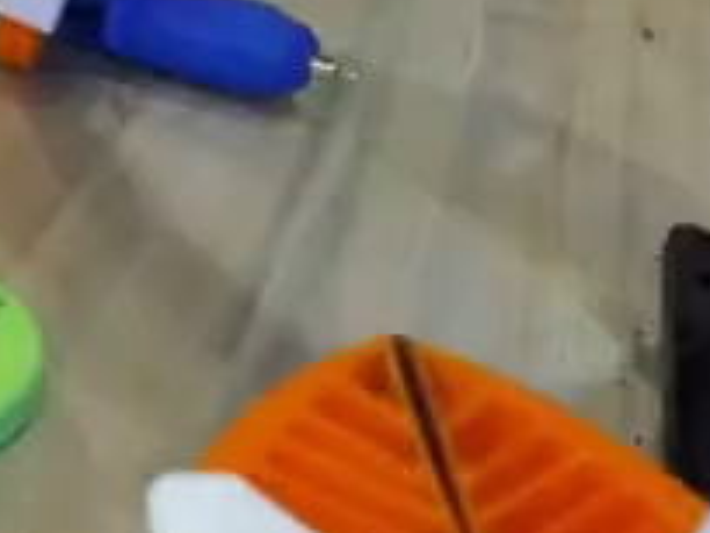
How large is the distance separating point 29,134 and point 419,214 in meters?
0.176

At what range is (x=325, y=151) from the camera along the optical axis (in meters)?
0.605

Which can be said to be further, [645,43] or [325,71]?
[645,43]

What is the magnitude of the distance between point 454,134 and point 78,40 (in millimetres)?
191

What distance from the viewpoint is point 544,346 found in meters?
0.514

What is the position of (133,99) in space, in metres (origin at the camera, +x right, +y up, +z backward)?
(-0.106, 0.080, -0.605)

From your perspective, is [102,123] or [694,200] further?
[694,200]

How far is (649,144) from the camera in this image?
0.690 m

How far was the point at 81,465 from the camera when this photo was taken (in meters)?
0.394

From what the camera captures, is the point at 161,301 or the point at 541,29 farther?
the point at 541,29

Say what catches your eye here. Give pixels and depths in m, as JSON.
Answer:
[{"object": "blue-handled screwdriver", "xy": [151, 15], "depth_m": 0.605}]

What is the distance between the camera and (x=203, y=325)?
1.540ft

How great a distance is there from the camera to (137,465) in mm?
401

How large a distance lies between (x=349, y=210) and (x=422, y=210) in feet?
0.114

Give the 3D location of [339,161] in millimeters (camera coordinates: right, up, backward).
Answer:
(-9, 48, -599)

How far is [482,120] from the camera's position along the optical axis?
2.201 feet

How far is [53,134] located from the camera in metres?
0.559
